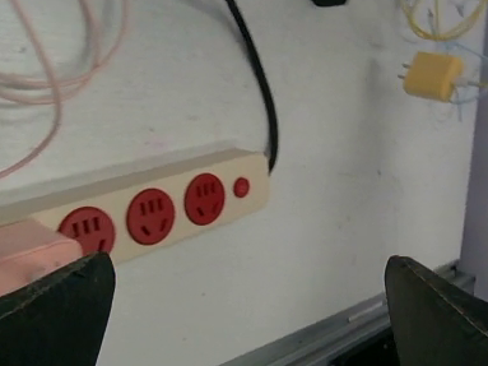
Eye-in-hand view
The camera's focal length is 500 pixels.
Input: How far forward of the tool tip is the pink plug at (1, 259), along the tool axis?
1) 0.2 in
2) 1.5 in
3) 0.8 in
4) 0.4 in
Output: 2) 1.5 in
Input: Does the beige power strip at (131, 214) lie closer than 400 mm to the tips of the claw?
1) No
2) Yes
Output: 2) Yes
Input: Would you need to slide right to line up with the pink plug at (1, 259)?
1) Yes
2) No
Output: 2) No
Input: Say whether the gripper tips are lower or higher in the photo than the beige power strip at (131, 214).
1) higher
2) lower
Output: 2) lower
